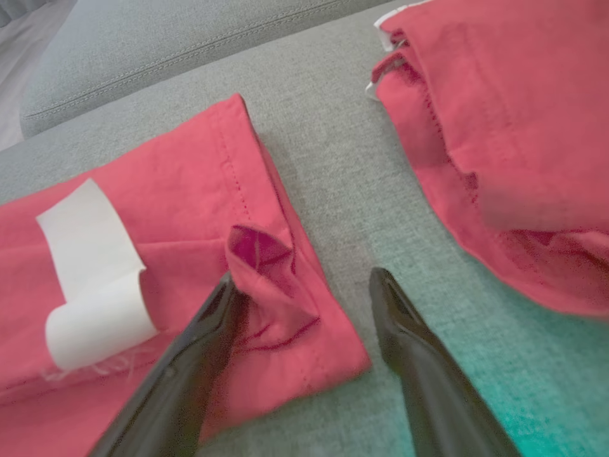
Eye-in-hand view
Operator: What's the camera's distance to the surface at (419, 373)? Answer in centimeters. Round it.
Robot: 7 centimeters
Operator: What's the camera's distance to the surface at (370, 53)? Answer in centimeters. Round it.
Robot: 19 centimeters
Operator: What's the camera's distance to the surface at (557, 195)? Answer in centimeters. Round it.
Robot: 7 centimeters
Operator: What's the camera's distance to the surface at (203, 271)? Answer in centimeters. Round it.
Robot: 10 centimeters
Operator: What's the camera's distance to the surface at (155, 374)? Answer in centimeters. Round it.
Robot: 7 centimeters
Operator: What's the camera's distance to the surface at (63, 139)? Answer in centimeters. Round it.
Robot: 21 centimeters
